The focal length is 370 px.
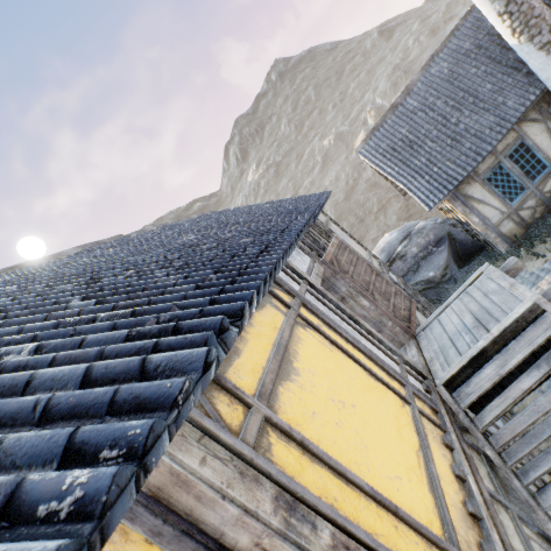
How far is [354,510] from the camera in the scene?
2223mm

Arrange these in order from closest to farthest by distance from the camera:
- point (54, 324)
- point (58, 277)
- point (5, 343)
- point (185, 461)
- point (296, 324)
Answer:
point (185, 461) < point (5, 343) < point (54, 324) < point (296, 324) < point (58, 277)

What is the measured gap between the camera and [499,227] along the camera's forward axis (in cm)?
1142

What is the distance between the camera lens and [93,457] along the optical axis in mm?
1030

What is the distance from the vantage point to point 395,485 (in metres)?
2.70

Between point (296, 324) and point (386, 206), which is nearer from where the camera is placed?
point (296, 324)

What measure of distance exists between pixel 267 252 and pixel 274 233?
1.13 metres

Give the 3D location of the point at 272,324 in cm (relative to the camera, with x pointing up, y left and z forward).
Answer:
(-46, 2, 351)

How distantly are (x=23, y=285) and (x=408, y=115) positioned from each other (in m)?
12.4

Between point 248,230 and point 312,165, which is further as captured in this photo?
point 312,165

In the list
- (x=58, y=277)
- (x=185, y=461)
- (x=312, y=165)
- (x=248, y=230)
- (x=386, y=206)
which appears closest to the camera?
(x=185, y=461)

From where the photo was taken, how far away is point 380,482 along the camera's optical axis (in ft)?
8.56

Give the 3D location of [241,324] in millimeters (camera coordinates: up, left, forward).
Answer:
(-247, 161, 1892)

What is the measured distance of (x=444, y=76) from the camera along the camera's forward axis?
39.0 feet

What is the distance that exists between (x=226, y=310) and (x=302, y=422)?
3.89 feet

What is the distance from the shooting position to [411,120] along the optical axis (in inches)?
487

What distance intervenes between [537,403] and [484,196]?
9.02 meters

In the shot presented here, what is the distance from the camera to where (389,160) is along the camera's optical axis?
41.4 feet

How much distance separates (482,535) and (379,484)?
124 centimetres

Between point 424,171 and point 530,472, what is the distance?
32.1ft

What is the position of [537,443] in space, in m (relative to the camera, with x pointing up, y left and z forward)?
(-1.89, -2.95, 3.86)

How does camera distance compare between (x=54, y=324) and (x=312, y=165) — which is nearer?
(x=54, y=324)

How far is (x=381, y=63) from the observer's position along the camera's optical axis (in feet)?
250
